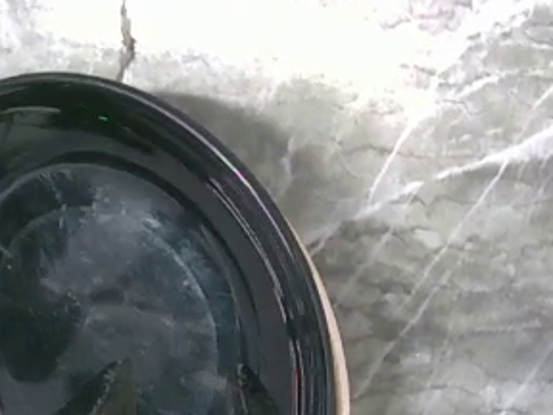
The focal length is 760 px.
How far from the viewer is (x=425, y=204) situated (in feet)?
0.67

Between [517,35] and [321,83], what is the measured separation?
1.94 inches

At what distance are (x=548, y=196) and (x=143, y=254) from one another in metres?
0.11

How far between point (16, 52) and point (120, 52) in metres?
0.04

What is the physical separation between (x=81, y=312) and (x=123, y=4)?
9.2cm

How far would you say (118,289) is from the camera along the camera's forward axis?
222 mm

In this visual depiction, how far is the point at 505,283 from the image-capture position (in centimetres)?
20.2

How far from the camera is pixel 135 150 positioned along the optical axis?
201 mm

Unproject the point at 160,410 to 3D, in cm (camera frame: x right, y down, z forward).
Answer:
(-3.5, 6.1, 22.1)

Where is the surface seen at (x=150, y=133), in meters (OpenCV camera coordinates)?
(-0.032, -0.019, 0.194)

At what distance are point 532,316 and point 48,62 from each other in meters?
0.16

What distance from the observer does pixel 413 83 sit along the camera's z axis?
0.665 feet

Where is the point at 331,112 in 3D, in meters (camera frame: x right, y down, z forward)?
(0.014, -0.025, 0.209)

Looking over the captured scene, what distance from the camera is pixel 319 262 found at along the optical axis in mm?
215

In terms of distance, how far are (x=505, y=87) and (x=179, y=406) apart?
12.5cm

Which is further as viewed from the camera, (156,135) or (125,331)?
(125,331)

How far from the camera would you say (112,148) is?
0.20 meters

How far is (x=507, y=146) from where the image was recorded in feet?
0.65

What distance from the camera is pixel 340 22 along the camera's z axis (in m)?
0.21

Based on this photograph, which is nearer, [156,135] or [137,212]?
[156,135]
